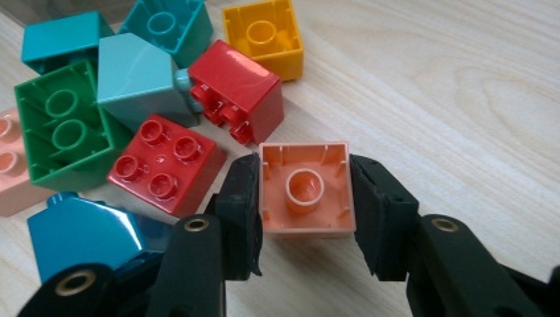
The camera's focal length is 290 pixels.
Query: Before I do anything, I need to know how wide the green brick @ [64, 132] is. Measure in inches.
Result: 1.3
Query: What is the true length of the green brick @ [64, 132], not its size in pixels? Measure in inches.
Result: 2.0
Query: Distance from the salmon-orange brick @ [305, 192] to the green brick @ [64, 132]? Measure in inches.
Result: 3.9
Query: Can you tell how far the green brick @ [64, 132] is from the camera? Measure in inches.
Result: 4.5
